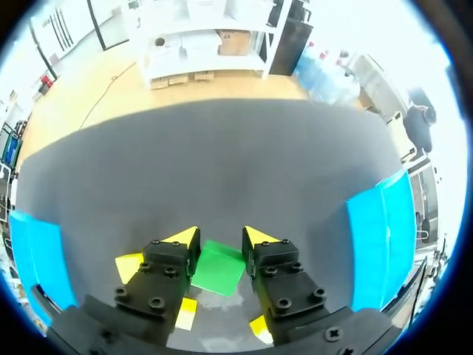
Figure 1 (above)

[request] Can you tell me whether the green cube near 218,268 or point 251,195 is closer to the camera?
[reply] The green cube near 218,268.
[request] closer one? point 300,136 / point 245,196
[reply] Point 245,196.
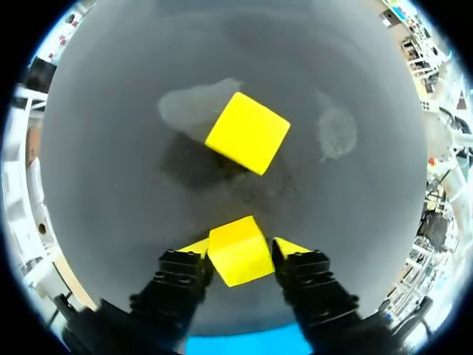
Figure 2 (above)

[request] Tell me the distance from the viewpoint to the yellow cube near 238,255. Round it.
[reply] 8 centimeters.
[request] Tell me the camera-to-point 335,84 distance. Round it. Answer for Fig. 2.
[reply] 10 centimeters.
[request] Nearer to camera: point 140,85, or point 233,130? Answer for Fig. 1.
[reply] Point 233,130.
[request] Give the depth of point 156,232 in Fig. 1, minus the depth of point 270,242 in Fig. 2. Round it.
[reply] 4 centimeters.
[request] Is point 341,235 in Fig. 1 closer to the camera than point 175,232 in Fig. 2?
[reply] No.
